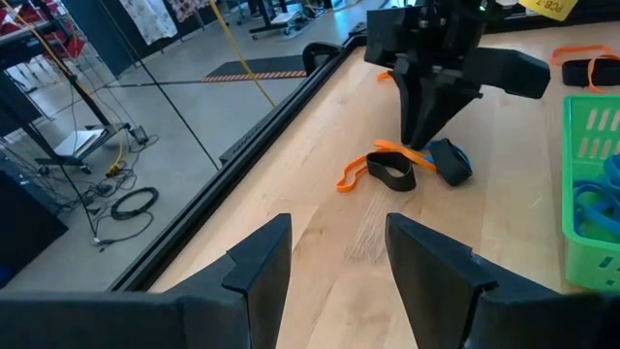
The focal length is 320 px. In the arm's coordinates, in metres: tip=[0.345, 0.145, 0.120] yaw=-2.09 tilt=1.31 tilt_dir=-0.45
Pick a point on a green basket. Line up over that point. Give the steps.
Green basket: pixel (591, 144)
Where the gripper would land: below the picture
Gap right in the picture ~ 0.195 m
Gap up in the picture ~ 0.142 m
Picture right, in the arm's axes = (cos(yaw), sin(yaw)) = (cos(-2.09), sin(-2.09)) = (-0.496, -0.868)
Picture up, in the arm's axes = (-sin(yaw), cos(yaw)) = (0.868, -0.496)
Move = gap right * picture right + gap up * picture up = 0.195 * (-0.496, -0.868) + 0.142 * (0.868, -0.496) = (0.027, -0.240) m
Target = tip + move = (0.345, 0.145) + (0.027, -0.240) = (0.372, -0.095) m
Length of the move = sqrt(0.027**2 + (-0.240)**2) = 0.242 m
Lined up already (within 0.02 m)? 0.242 >= 0.02, so no
